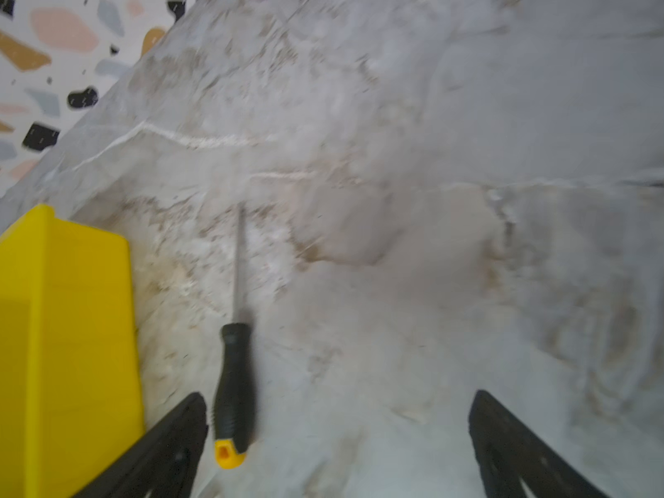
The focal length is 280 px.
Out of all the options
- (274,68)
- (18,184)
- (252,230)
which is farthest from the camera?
(18,184)

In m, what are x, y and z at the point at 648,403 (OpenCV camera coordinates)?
(0.150, 0.068, 0.129)

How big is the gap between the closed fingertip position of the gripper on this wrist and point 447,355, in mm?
100

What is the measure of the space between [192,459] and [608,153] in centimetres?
23.9

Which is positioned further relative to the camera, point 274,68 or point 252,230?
point 274,68

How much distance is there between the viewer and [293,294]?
0.217 meters

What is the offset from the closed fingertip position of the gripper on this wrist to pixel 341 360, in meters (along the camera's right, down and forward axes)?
(0.005, 0.022, 0.097)

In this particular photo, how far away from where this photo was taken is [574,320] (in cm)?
14.6

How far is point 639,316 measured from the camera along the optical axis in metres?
0.136

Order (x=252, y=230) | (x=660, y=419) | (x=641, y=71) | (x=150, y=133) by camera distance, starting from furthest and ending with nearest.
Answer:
1. (x=150, y=133)
2. (x=252, y=230)
3. (x=641, y=71)
4. (x=660, y=419)

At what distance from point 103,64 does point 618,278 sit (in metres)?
0.618

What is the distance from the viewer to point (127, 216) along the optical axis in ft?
1.065

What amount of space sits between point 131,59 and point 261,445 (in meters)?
0.520

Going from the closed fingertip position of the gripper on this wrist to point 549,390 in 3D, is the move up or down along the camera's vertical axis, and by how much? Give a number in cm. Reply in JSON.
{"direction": "down", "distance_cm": 2.0}

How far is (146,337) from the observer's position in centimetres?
27.1

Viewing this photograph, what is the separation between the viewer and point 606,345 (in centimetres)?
13.9

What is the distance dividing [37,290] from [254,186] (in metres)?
0.180

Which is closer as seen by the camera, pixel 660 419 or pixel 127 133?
pixel 660 419

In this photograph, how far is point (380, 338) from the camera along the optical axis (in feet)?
0.604

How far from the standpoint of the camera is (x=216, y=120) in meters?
0.298

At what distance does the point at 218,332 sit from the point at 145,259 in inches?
4.97

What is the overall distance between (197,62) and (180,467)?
385mm

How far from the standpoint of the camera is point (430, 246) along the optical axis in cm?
18.3

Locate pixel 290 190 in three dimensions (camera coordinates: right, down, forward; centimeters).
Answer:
(-3.5, -4.7, 24.0)

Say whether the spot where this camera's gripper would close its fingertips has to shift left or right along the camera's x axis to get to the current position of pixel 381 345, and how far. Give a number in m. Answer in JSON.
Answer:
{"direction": "right", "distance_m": 0.031}

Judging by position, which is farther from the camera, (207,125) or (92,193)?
(92,193)

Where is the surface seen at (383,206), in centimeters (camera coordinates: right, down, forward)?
(3.8, -2.9, 20.3)
